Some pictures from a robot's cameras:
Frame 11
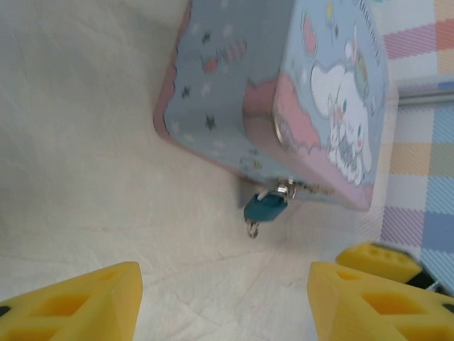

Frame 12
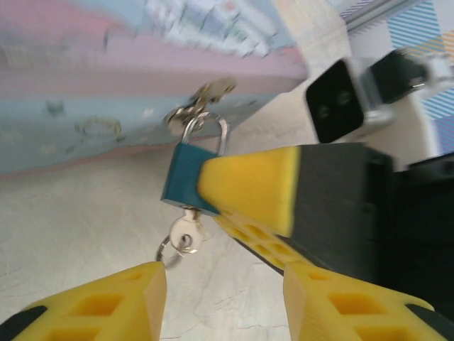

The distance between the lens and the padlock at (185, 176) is 10.7 cm.
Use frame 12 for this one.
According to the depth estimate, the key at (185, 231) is 10.8 cm from the camera.
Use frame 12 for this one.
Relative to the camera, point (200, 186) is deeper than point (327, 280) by 3.2 cm.
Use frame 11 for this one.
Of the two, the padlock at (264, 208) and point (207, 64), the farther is the padlock at (264, 208).
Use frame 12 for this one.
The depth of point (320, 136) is 17.4 cm.
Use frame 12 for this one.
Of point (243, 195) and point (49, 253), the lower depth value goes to point (243, 195).
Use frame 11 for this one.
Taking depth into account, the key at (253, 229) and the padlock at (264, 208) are 4.0 cm apart.
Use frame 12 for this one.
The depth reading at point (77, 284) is 14.5 cm.
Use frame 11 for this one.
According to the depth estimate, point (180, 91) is 14.0 cm from the camera.
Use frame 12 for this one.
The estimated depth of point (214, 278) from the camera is 21.3 cm.
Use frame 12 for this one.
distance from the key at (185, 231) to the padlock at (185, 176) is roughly 2.1 cm
